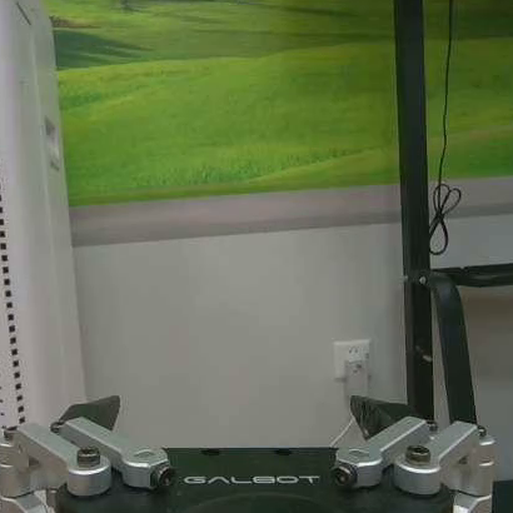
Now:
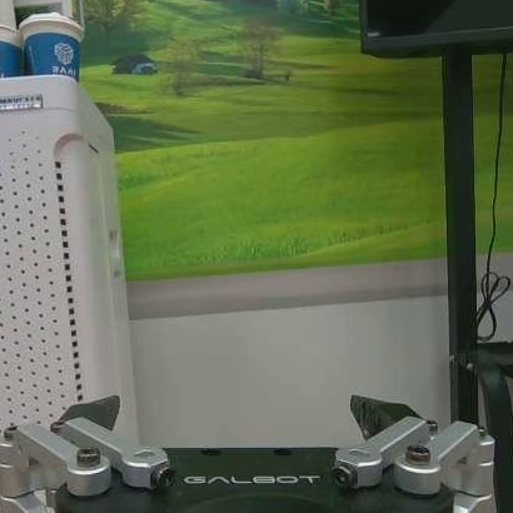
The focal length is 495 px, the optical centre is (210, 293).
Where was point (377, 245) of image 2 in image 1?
[330, 170]
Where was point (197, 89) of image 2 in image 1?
[145, 4]
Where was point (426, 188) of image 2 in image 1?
[378, 112]
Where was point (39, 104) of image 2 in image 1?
out of view
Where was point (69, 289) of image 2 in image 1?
out of view
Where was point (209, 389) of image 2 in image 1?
[160, 320]
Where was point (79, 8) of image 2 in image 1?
out of view
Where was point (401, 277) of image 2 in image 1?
[355, 202]
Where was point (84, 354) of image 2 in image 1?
[10, 222]
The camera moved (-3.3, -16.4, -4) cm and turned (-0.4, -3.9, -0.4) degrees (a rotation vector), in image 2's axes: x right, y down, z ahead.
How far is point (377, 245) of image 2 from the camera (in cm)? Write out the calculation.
In image 1: (330, 170)
Lens distortion: small
Corrected for the turn = (330, 170) rotated by (0.4, 3.9, 0.4) degrees = (367, 165)
Parallax in y = 165 − 245 = -80 px
Pixels from centre = 165 − 293 = -128 px
Depth = (focal length × move down − pixels from centre × move ahead) / parallax = (495 × (-16.4) − (-128) × (-4)) / (-80) = (-8118 − 512) / (-80) = -8630 / (-80) = 107.9 cm
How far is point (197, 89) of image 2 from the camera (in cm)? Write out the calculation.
In image 1: (145, 4)
Lens distortion: small
Corrected for the turn = (145, 4) rotated by (0.4, 3.9, 0.4) degrees = (181, 1)
Parallax in y = 1 − 89 = -88 px
Pixels from centre = 1 − 293 = -292 px
Depth = (focal length × move down − pixels from centre × move ahead) / parallax = (495 × (-16.4) − (-292) × (-4)) / (-88) = (-8118 − 1168) / (-88) = -9286 / (-88) = 105.5 cm
